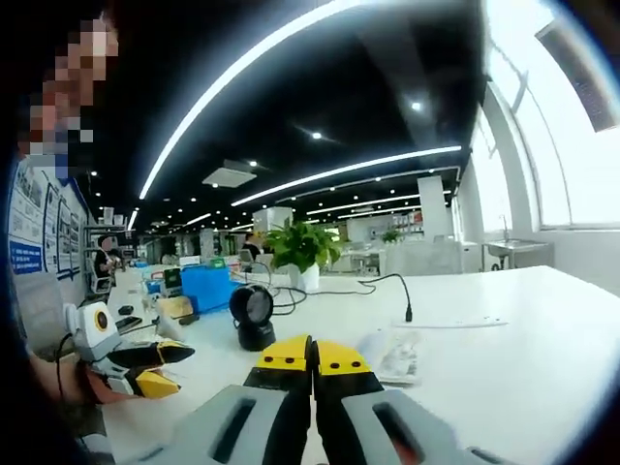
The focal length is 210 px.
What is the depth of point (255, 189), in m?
4.998
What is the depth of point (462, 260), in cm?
87.9
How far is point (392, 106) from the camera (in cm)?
242.1
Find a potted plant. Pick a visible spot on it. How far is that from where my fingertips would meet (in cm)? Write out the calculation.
Where the fingertips would meet: pixel (339, 323), depth ≈ 12.8 cm
Potted plant: pixel (302, 246), depth ≈ 85.6 cm
Ahead = object depth - fingertip depth = 85.6 - 12.8 = 72.8 cm
Right of the fingertips ≈ -9.2 cm
Down from the fingertips ≈ -2.5 cm
Distance = sqrt(ahead^2 + right^2 + down^2) = sqrt(72.8^2 + (-9.2)^2 + (-2.5)^2) = 73.4 cm
